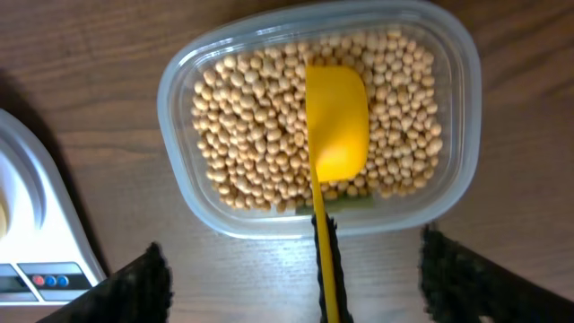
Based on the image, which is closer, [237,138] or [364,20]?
[364,20]

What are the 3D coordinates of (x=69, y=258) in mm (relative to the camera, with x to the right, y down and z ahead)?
(-204, 94, 273)

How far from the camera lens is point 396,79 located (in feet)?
0.51

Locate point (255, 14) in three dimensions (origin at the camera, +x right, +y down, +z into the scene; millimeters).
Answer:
(-20, -100, 199)

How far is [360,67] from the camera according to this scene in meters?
0.15

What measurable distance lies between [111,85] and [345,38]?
0.615 ft

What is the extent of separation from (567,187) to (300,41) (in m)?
0.23

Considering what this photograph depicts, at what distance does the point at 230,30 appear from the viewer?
5.59 inches

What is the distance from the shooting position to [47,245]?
0.27m

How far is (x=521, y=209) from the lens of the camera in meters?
0.23

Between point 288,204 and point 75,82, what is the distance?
0.655ft

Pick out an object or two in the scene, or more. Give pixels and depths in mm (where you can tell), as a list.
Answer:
- clear tub (468,90)
- yellow scoop (338,126): 146 mm

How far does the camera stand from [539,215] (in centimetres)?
22.5

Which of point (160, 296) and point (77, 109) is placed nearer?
point (160, 296)

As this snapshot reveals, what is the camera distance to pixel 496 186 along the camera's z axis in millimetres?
221

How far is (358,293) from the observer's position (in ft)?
0.89

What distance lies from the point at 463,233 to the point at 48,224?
36.0 cm

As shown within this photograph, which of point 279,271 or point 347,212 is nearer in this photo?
point 347,212
